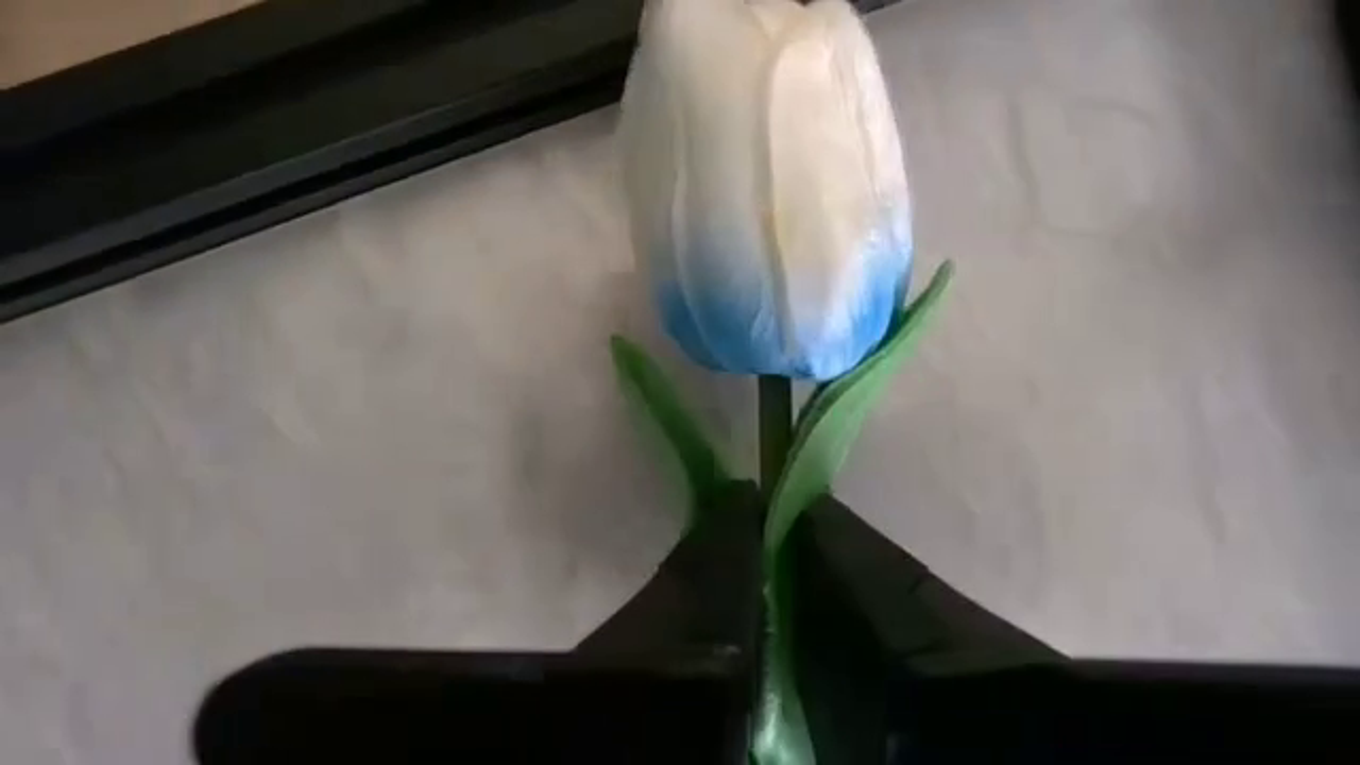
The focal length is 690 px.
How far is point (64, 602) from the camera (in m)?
0.102
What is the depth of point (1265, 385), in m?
0.100
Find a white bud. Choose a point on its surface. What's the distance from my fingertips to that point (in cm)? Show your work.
Where the fingertips would meet: pixel (750, 509), depth ≈ 11.0 cm
White bud: pixel (770, 181), depth ≈ 7.7 cm
Forward = object depth - fingertip depth = 7.7 - 11.0 = -3.3 cm
Right of the fingertips ≈ -0.1 cm
Down from the fingertips ≈ -4.2 cm
Straight-line distance = sqrt(forward^2 + right^2 + down^2) = sqrt((-3.3)^2 + (-0.1)^2 + (-4.2)^2) = 5.3 cm
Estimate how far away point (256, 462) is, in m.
0.101
